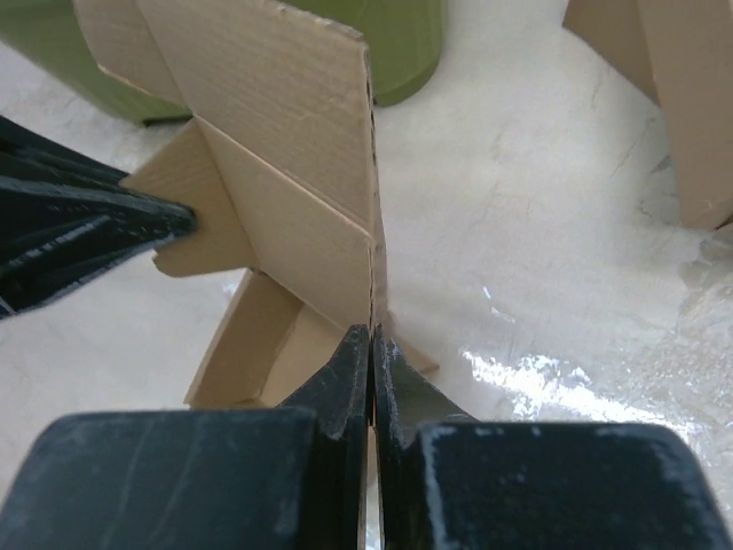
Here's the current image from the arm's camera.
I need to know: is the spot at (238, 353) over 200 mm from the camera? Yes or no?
yes
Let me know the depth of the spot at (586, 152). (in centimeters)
32.4 cm
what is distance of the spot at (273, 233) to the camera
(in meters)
0.196 m
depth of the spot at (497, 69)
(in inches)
14.3 in
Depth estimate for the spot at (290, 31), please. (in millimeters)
97 mm
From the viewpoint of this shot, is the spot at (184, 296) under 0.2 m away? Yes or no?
no
